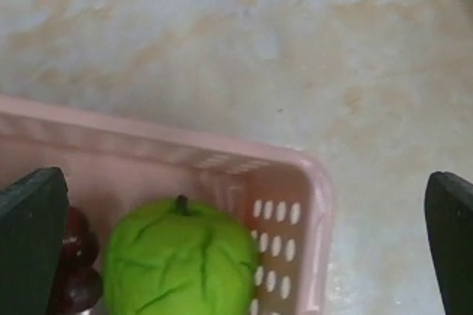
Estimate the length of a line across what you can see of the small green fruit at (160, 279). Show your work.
Real size ~ 6.4 cm
Edge pixels: (102, 258), (248, 313)
Size in pixels = sqrt((248 - 102)**2 + (313 - 258)**2) = 156 px
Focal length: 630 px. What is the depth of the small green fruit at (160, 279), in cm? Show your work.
Distance = focal length * real size / size in pixels = 630 * 6.4 / 156 = 25.8 cm
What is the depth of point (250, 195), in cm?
30.3
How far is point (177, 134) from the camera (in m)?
0.235
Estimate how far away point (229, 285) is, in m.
0.250
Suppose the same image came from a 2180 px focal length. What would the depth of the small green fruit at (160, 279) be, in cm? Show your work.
Distance = focal length * real size / size in pixels = 2180 * 6.4 / 156 = 89.4 cm
